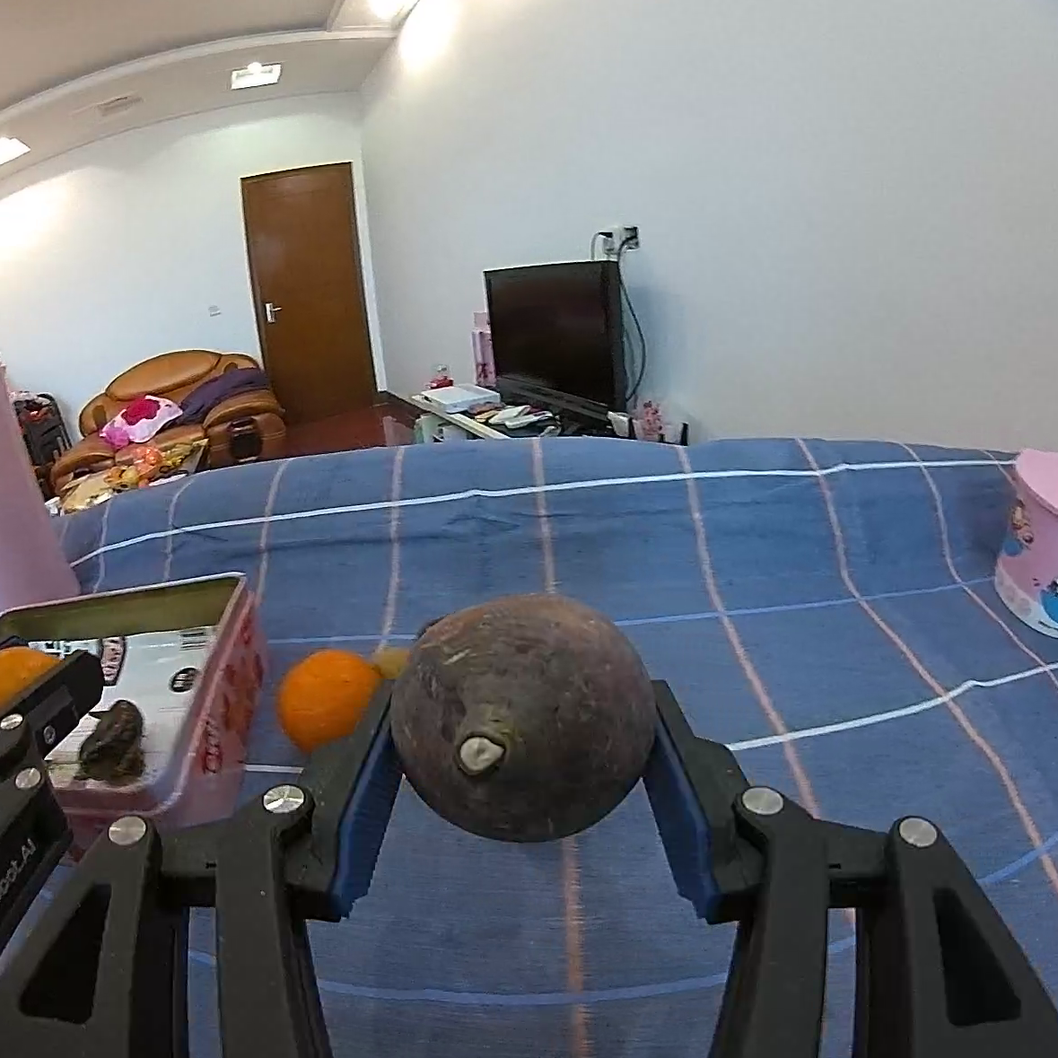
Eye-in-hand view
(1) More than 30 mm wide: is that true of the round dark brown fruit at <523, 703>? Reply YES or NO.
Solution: YES
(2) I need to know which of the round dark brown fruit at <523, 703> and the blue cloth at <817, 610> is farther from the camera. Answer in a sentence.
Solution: Checking the round dark brown fruit at <523, 703> against the blue cloth at <817, 610>, the farther from the camera turns out to be the blue cloth.
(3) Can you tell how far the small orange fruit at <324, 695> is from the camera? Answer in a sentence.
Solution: The small orange fruit at <324, 695> lies at roughly 201 mm from the camera.
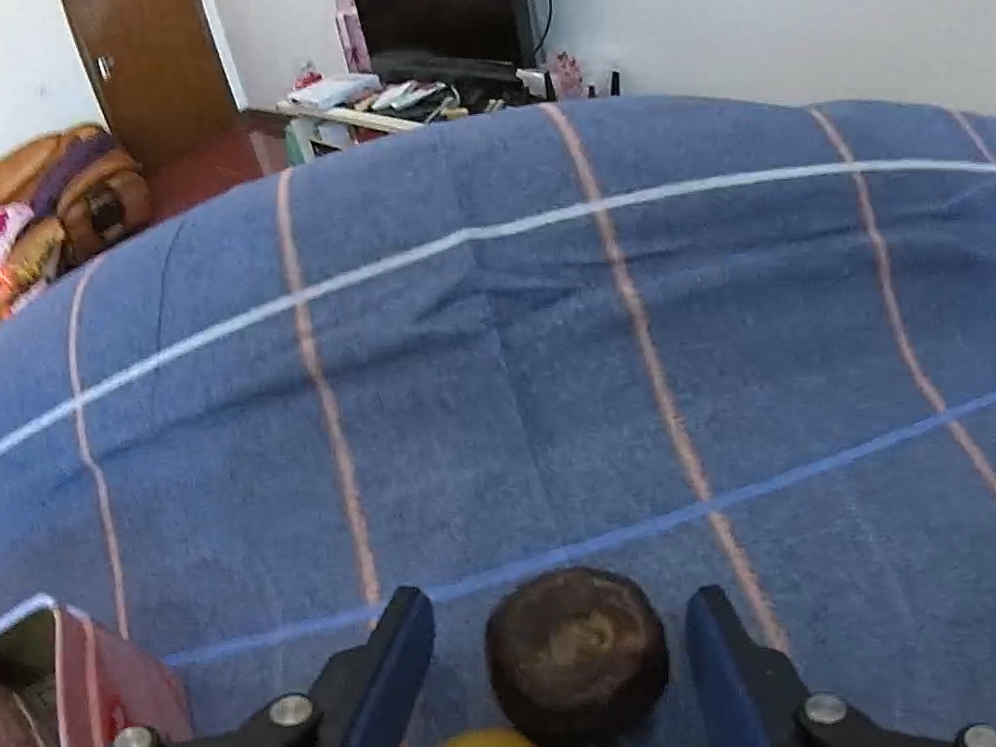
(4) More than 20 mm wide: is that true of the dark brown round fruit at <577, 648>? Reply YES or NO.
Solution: YES
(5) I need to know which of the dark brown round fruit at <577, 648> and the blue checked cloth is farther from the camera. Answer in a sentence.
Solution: Checking the dark brown round fruit at <577, 648> against the blue checked cloth, the farther from the camera turns out to be the blue checked cloth.
